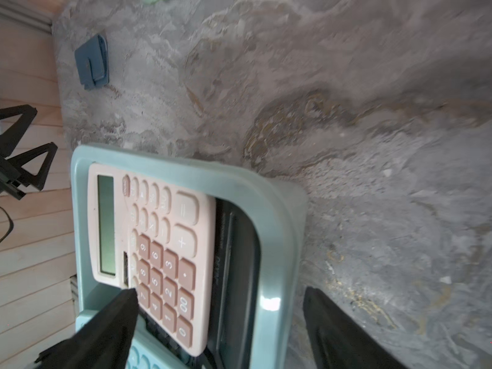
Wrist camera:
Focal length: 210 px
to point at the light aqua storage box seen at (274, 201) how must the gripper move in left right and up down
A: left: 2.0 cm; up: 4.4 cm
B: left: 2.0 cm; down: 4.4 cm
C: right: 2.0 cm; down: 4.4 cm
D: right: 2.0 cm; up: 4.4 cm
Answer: D: right: 2.0 cm; up: 4.4 cm
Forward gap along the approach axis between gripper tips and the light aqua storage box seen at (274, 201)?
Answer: 0.8 cm
